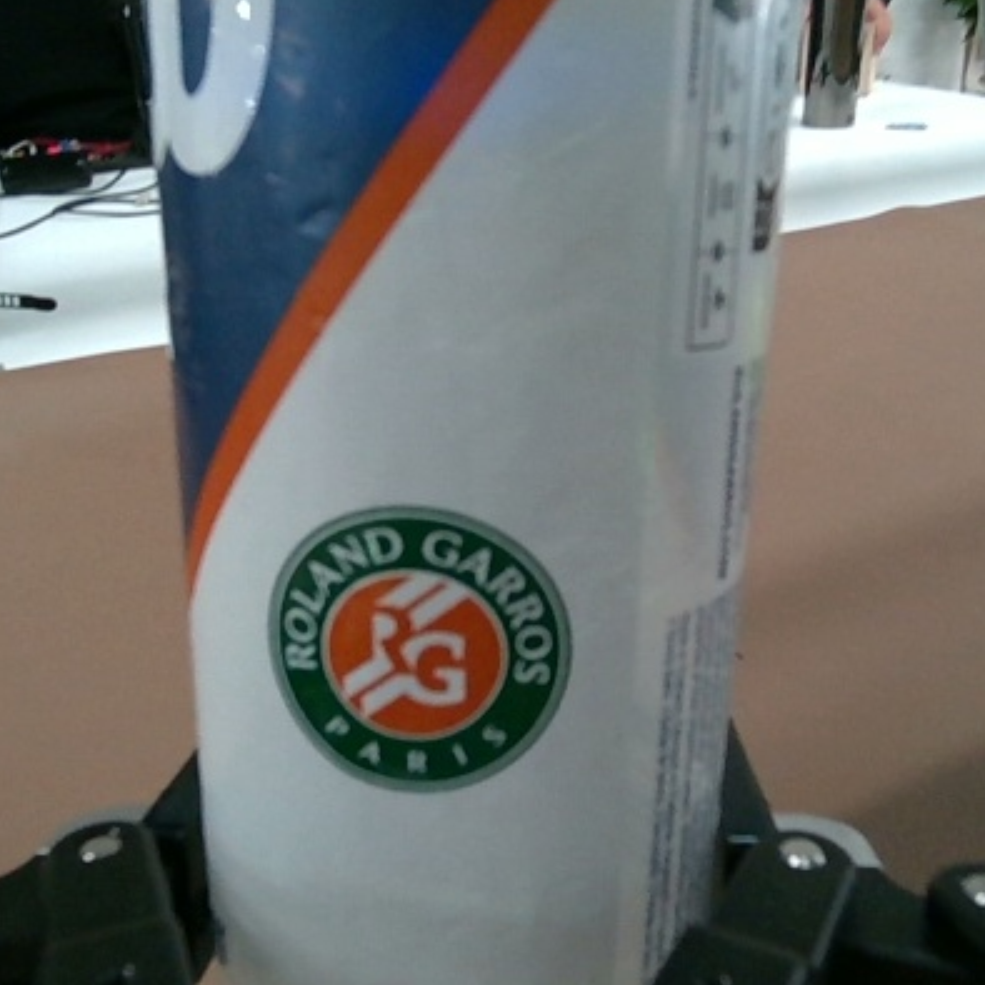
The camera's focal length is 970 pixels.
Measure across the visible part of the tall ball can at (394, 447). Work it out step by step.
True span ≈ 5.6 cm
Edges: (181, 447), (751, 447)
Apparent span = 751 - 181 = 570 px
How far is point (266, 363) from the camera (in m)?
0.09
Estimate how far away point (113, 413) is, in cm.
46.9
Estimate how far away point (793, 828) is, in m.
0.11
